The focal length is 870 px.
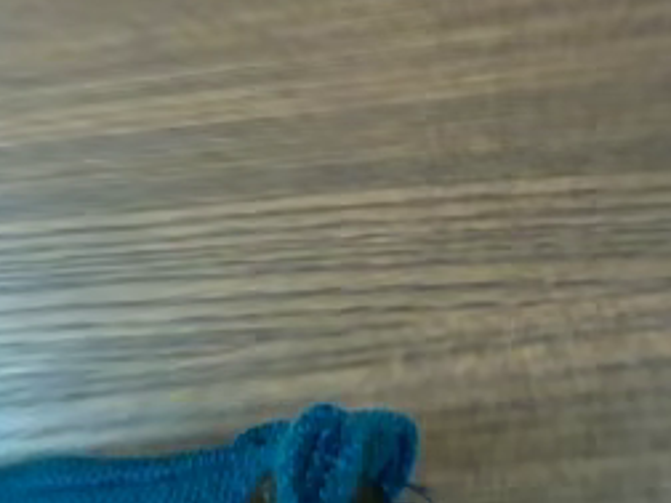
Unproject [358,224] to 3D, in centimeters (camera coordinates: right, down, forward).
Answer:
(0.4, -0.4, 13.8)

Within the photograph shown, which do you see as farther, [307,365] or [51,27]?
[51,27]

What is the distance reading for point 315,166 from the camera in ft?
0.46

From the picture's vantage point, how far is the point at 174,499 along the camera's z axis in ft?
0.43

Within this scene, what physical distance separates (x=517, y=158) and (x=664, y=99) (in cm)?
2.4

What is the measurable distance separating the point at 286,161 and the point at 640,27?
0.06 meters

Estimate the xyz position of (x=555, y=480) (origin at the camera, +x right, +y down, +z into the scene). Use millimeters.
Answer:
(31, 32, 124)

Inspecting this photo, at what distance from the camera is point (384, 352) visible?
0.13 metres

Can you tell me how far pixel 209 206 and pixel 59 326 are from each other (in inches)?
1.24

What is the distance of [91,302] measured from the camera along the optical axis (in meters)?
0.14

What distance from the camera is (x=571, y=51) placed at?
0.453 ft

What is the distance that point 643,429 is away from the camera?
123 millimetres

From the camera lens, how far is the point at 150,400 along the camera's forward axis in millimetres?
137

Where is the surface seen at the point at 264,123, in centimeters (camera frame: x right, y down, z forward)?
(-1.2, -2.2, 14.5)

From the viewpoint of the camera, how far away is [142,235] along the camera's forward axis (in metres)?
0.14

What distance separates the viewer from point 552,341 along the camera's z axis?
0.13 m

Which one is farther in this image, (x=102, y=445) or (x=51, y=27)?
(x=51, y=27)

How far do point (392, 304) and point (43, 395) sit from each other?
5.8cm

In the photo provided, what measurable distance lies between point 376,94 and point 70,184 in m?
0.06

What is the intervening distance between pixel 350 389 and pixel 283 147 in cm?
4.1
